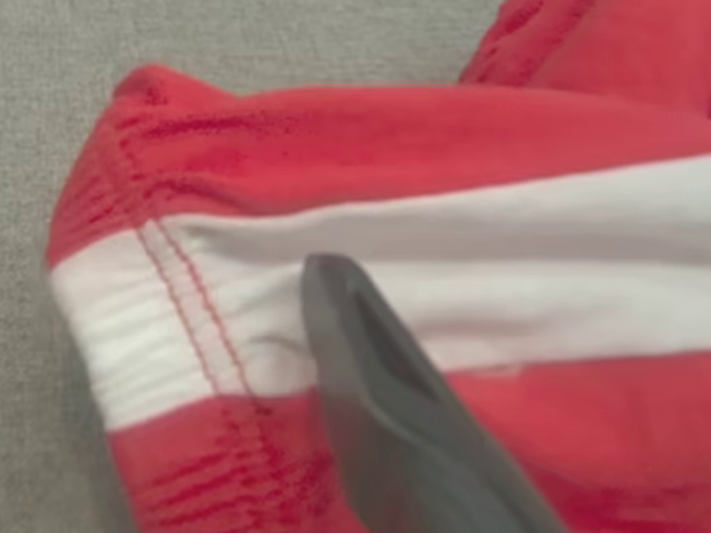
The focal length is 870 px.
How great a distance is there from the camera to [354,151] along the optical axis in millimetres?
111

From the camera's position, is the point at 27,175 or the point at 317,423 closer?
the point at 317,423

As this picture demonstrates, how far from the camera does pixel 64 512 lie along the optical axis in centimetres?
12.5

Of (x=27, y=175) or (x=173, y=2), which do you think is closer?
(x=27, y=175)

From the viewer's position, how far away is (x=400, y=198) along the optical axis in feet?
0.36

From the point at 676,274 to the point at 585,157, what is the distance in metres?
0.02

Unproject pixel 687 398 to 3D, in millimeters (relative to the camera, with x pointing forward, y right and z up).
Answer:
(120, 40, -16)

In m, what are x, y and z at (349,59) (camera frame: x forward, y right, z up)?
(0.210, -0.001, 0.049)

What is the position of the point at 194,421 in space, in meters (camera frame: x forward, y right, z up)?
(0.099, -0.018, -0.018)

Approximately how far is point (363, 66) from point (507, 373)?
113 mm

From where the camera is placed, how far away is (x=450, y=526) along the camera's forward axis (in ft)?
0.24

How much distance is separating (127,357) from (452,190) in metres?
0.04

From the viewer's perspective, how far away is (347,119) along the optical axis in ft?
0.36

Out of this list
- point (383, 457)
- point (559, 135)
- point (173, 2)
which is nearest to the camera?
point (383, 457)

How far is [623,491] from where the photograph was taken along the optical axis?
0.385 feet

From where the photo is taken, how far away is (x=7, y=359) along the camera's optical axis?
5.34 inches

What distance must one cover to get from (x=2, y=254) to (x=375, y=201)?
0.247 feet

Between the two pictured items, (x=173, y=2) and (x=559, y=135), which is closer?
(x=559, y=135)

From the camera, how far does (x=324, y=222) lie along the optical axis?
106 mm

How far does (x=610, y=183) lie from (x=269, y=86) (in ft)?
0.32

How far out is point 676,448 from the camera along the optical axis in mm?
118

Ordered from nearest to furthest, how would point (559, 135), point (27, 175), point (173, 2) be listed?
point (559, 135) < point (27, 175) < point (173, 2)
